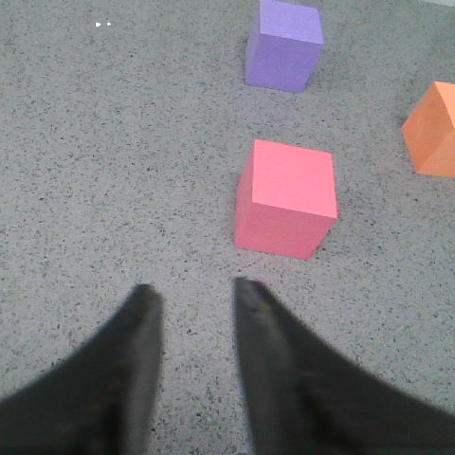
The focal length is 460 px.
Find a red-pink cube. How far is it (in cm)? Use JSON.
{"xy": [285, 193], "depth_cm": 32.2}
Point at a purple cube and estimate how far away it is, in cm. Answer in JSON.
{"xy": [285, 38], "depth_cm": 43.4}
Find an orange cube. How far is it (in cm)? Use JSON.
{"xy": [452, 130], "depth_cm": 39.6}
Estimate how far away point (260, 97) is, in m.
0.471
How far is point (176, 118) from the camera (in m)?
0.435
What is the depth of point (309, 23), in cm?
45.4
